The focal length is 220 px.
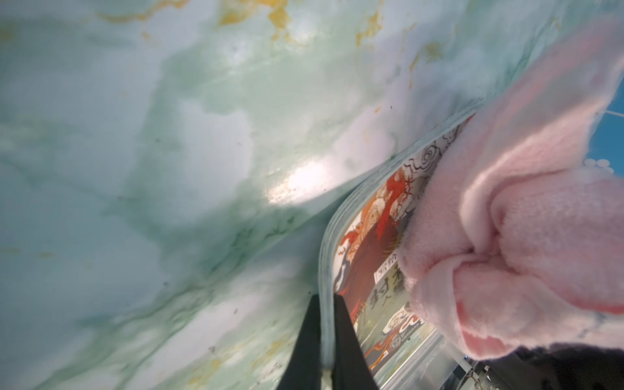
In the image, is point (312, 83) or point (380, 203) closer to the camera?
point (312, 83)

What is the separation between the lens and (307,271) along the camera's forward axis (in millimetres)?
108

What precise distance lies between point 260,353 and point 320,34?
5.43 inches

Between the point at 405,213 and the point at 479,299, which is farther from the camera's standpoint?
the point at 405,213

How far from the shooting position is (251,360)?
11.2 cm

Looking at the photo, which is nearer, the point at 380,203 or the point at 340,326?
the point at 340,326

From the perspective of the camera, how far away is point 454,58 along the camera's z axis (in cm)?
10.3

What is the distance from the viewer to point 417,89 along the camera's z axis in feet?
0.32

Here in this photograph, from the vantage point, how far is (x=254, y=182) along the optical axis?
7.4cm

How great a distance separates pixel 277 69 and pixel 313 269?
8.6 centimetres

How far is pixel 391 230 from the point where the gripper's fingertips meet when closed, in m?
0.06

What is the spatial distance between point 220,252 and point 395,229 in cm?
9.3

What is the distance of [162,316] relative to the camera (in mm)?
75

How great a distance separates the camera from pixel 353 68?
0.252 feet

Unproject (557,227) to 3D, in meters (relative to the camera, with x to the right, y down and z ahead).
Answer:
(0.087, 0.015, 0.081)

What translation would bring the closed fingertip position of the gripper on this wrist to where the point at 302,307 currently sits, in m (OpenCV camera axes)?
(-0.011, 0.012, 0.022)

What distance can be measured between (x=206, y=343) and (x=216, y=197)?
0.211 ft

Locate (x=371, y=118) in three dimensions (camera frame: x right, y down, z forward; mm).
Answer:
(20, -25, 90)

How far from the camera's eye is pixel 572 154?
82 mm

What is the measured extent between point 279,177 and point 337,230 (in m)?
0.04

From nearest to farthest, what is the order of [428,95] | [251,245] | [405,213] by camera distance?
[251,245]
[428,95]
[405,213]

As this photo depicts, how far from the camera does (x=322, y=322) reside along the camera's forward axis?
76 mm

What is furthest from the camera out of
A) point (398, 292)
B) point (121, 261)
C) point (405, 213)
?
point (398, 292)

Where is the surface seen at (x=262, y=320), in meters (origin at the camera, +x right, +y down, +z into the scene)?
(-0.029, 0.062, 0.104)

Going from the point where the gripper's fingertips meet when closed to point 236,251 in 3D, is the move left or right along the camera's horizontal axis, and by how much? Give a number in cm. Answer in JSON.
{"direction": "left", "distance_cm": 3.2}

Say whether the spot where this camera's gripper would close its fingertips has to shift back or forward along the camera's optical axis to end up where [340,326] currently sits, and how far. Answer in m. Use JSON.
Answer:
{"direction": "back", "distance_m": 0.021}

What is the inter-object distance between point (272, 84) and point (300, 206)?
4.3 centimetres
